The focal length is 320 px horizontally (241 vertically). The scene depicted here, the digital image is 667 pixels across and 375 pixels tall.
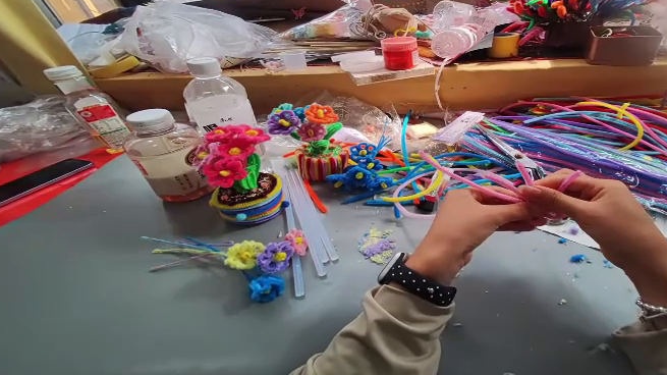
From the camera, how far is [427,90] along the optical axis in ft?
1.823

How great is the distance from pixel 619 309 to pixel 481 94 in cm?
42.9

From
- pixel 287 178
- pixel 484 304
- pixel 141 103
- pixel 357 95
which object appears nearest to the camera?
pixel 484 304

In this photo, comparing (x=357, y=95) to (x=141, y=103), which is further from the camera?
(x=141, y=103)

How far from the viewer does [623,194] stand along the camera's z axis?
0.213 meters

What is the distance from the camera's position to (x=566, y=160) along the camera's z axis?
36.9 cm

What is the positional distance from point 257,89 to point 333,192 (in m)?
0.346

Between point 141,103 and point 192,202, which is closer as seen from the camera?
point 192,202

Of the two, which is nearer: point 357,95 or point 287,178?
point 287,178

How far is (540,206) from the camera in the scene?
247 mm

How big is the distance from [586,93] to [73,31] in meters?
1.278

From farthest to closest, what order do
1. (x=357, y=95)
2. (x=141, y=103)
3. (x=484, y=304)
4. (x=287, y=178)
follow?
(x=141, y=103)
(x=357, y=95)
(x=287, y=178)
(x=484, y=304)

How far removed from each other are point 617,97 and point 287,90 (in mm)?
589

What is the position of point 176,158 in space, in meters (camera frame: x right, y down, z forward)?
(-0.174, -0.051, 0.423)

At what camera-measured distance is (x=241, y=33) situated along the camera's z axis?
65.4 centimetres

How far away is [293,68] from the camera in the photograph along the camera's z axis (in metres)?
0.600

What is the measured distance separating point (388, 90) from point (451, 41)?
16.5cm

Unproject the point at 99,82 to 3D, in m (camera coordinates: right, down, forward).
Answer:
(-0.491, -0.309, 0.775)

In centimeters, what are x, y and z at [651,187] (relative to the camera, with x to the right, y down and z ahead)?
(36.8, 0.9, 31.6)

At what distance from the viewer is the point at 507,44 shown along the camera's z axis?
1.578 ft

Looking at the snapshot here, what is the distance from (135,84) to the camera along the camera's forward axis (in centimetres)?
75.2

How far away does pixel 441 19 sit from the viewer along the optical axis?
1.799 feet

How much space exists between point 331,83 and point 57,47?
21.30 inches
